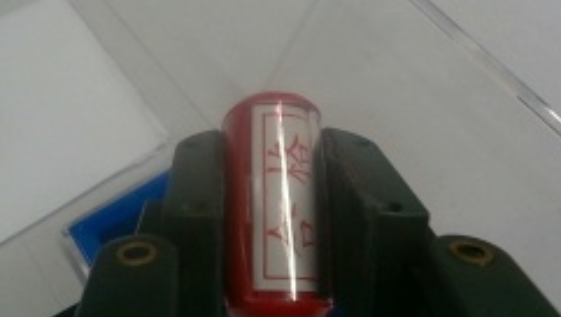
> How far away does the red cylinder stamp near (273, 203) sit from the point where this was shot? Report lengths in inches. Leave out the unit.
3.6
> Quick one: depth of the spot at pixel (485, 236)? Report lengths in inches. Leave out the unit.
8.6
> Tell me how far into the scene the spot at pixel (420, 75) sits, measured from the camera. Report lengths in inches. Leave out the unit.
9.9
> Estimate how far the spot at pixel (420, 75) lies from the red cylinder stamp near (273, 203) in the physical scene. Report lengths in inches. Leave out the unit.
7.2
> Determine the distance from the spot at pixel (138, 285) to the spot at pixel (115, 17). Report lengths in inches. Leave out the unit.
8.4
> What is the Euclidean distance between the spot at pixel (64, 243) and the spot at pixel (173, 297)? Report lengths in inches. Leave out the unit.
5.8
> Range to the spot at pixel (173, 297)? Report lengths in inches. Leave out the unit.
2.4
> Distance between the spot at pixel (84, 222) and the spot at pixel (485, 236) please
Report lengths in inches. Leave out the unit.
6.3
